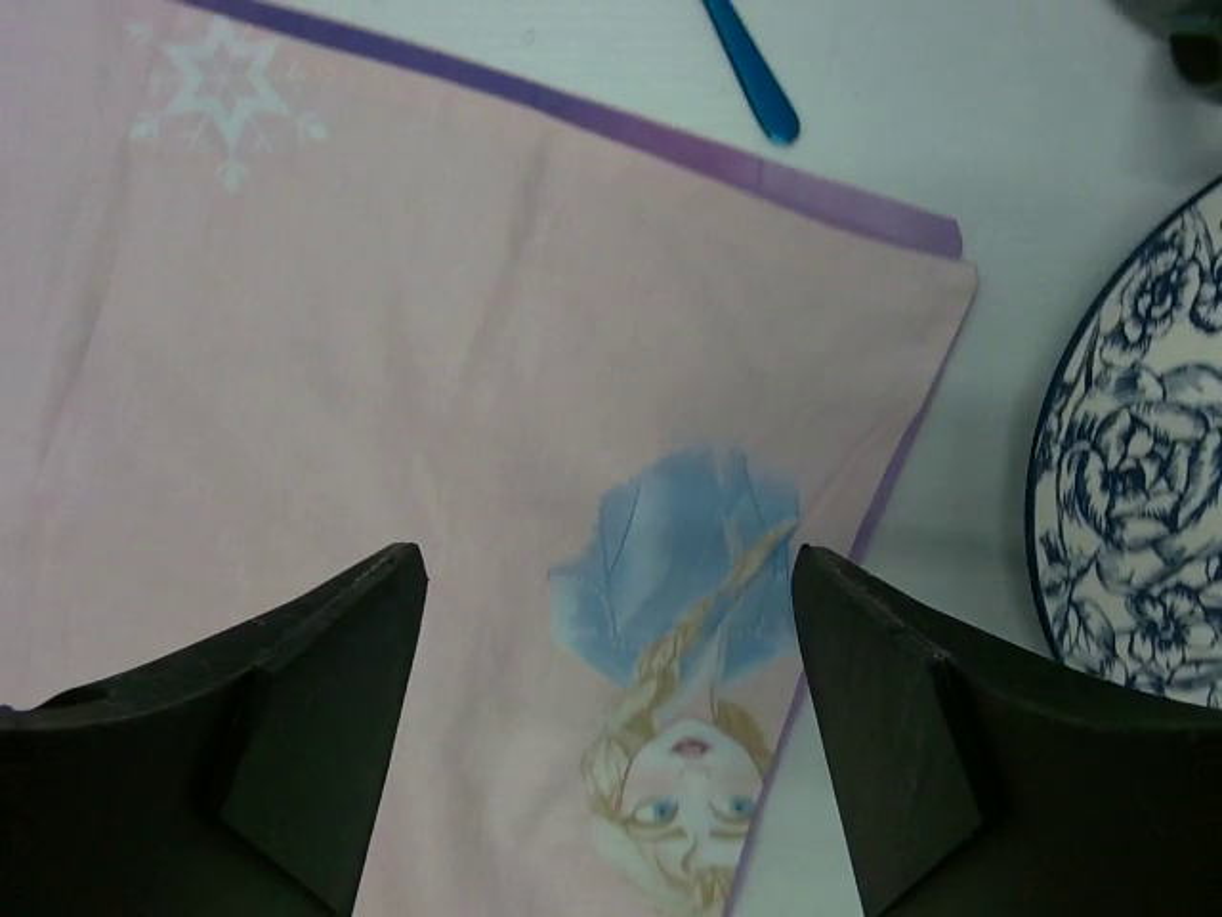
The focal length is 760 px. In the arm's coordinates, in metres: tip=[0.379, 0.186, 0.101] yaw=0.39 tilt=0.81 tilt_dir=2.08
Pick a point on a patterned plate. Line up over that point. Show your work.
Patterned plate: pixel (1146, 478)
Where the gripper would land: (647, 504)
Error right in the picture ≈ 0.145 m
Error up in the picture ≈ 0.009 m
Picture right, in the arm's axes = (cos(yaw), sin(yaw)) = (cos(0.39), sin(0.39)) = (0.925, 0.380)
Picture up, in the arm's axes = (-sin(yaw), cos(yaw)) = (-0.380, 0.925)
Move = error right × picture right + error up × picture up = 0.145 × (0.925, 0.380) + 0.009 × (-0.380, 0.925) = (0.131, 0.063) m
Goal = tip + move = (0.379, 0.186) + (0.131, 0.063) = (0.510, 0.249) m
Distance to move = √(0.131² + 0.063²) = 0.145 m
Lined up before the move (within 0.02 m)? 0.145 ≥ 0.02, so no
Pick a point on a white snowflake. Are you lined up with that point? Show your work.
White snowflake: pixel (226, 81)
Where the gripper would land: (647, 504)
Error right in the picture ≈ -0.140 m
Error up in the picture ≈ 0.142 m
Picture right, in the arm's axes = (cos(yaw), sin(yaw)) = (cos(0.39), sin(0.39)) = (0.925, 0.380)
Picture up, in the arm's axes = (-sin(yaw), cos(yaw)) = (-0.380, 0.925)
Move = error right × picture right + error up × picture up = -0.140 × (0.925, 0.380) + 0.142 × (-0.380, 0.925) = (-0.183, 0.078) m
Goal = tip + move = (0.379, 0.186) + (-0.183, 0.078) = (0.196, 0.264) m
Distance to move = √((-0.183)² + 0.078²) = 0.199 m
Lined up (within 0.02 m)? 0.199 ≥ 0.02, so no
